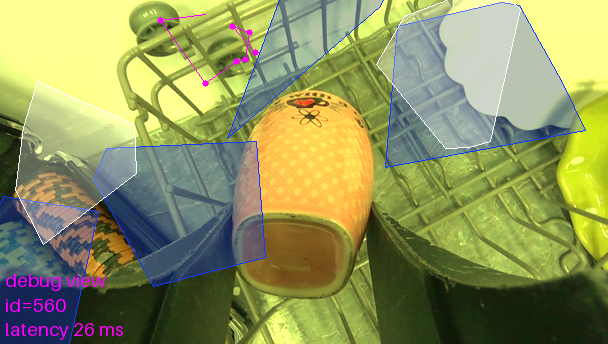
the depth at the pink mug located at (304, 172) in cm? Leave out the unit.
11.0
